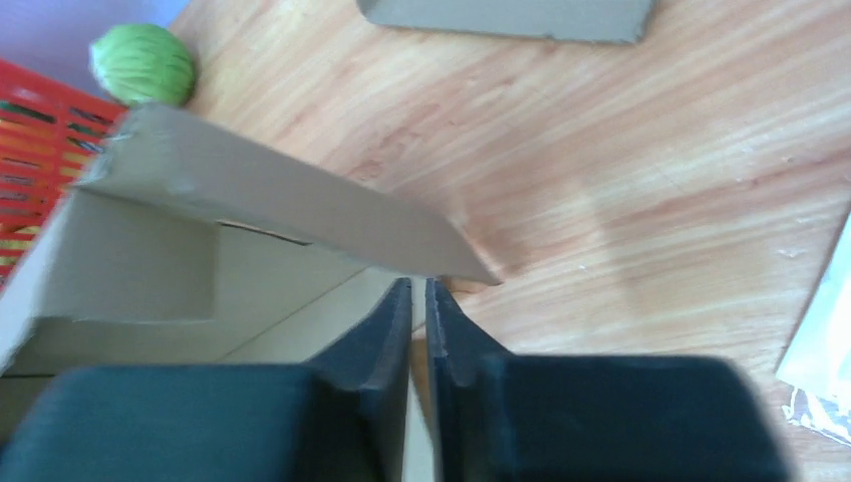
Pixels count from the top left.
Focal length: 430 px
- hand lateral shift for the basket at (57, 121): left 341 millimeters
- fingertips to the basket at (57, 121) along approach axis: 262 millimeters
